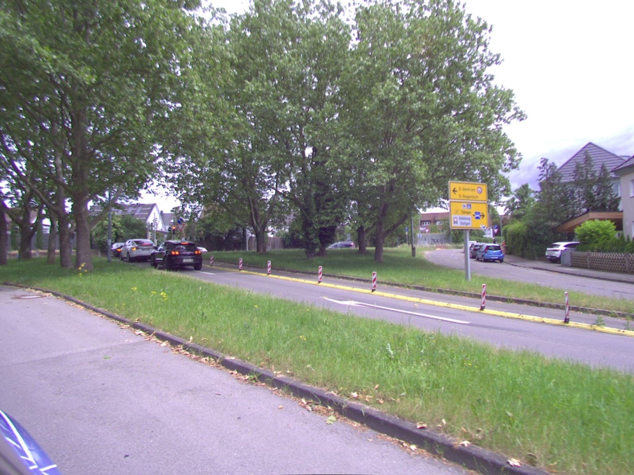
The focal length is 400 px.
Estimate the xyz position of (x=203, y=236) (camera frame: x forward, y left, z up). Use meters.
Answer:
(69.18, 19.54, 0.23)

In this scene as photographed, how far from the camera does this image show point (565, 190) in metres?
32.8

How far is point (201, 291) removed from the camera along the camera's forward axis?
10.7 m

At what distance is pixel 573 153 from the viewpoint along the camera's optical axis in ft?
123

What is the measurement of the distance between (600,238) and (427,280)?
1679cm

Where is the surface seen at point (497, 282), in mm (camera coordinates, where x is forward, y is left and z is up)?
(14880, -6915, -1689)

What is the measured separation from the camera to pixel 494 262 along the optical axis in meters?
33.8

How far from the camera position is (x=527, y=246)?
34.4 m

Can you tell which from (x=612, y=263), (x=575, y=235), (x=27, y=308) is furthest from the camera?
(x=575, y=235)

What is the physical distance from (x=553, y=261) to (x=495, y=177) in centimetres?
1233

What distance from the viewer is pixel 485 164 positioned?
2434cm

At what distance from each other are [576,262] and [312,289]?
2128 cm

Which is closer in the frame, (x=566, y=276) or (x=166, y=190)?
(x=566, y=276)

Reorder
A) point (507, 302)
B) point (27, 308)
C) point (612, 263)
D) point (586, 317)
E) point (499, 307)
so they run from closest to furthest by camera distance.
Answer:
1. point (27, 308)
2. point (586, 317)
3. point (499, 307)
4. point (507, 302)
5. point (612, 263)

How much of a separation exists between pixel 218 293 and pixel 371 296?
4819mm

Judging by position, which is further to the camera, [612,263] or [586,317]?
[612,263]

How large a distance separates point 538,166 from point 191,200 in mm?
30650

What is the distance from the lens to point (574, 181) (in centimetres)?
3241

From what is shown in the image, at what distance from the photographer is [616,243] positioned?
22.7 meters

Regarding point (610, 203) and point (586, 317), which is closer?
point (586, 317)

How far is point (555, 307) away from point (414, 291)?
15.4 feet

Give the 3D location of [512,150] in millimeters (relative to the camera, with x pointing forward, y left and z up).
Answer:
(24942, -12540, 5414)

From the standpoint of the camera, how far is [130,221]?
62789 millimetres
